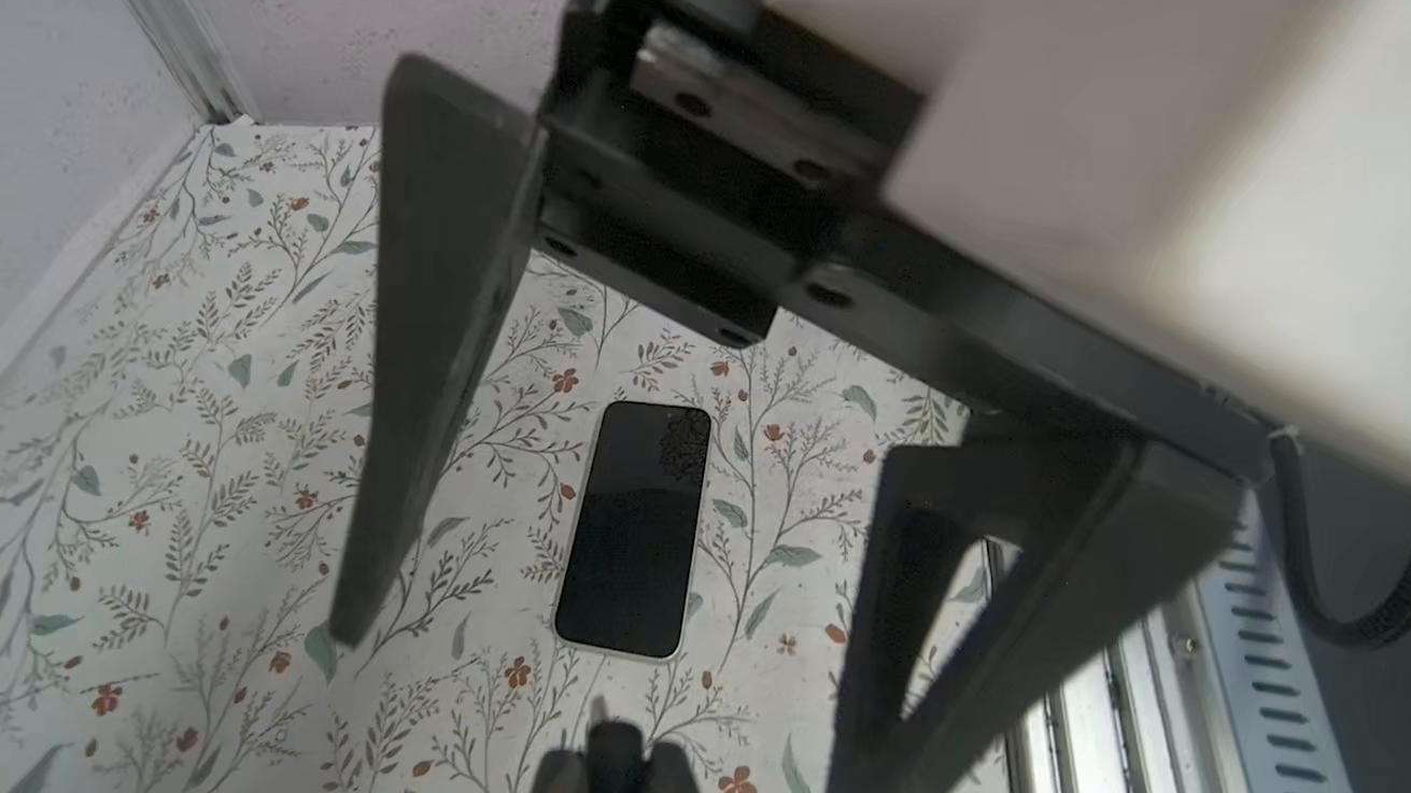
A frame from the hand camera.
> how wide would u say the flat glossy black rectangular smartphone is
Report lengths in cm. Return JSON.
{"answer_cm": 6.9}
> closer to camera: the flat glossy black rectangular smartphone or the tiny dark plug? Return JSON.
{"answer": "tiny dark plug"}
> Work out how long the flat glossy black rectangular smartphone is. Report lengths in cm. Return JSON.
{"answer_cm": 14.5}
